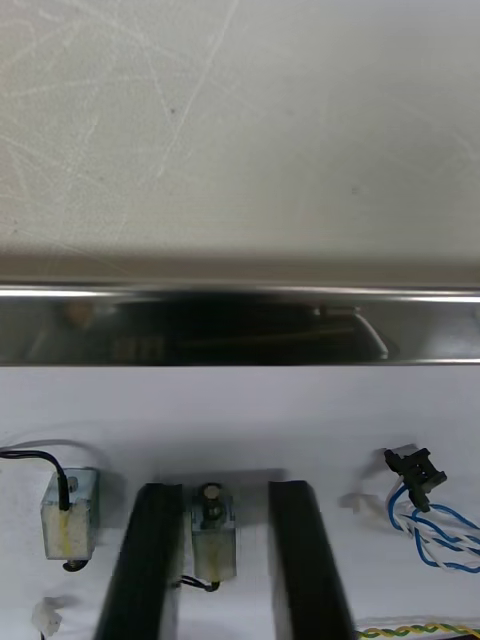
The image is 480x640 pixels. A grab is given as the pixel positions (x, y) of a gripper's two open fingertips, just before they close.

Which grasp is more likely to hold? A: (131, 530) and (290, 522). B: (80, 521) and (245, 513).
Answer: A

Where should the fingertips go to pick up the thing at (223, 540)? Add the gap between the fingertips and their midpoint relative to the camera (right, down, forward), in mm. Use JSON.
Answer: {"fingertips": [[152, 529], [270, 525]], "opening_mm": 32, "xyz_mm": [-5, 59, 105]}

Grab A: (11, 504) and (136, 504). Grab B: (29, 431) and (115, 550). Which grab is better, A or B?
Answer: A

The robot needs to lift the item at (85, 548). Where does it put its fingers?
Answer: [[5, 509], [143, 502]]

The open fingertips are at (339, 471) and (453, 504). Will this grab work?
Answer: Yes

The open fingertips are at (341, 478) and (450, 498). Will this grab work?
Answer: Yes

